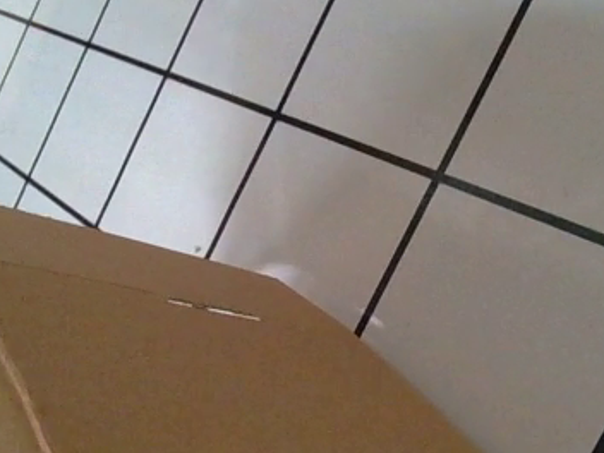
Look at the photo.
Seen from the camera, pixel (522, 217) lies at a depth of 24.3cm.
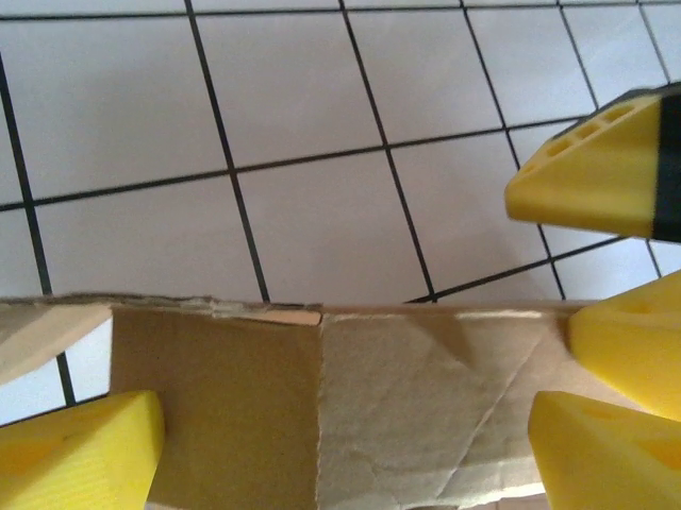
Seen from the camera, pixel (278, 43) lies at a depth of 26.2cm.
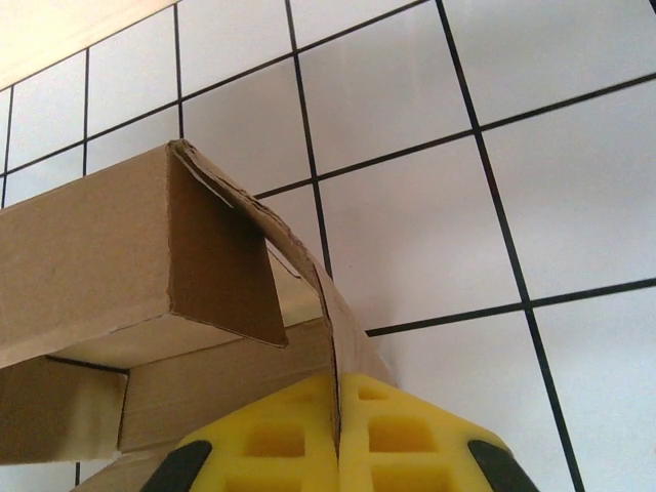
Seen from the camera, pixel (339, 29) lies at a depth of 27.6cm.
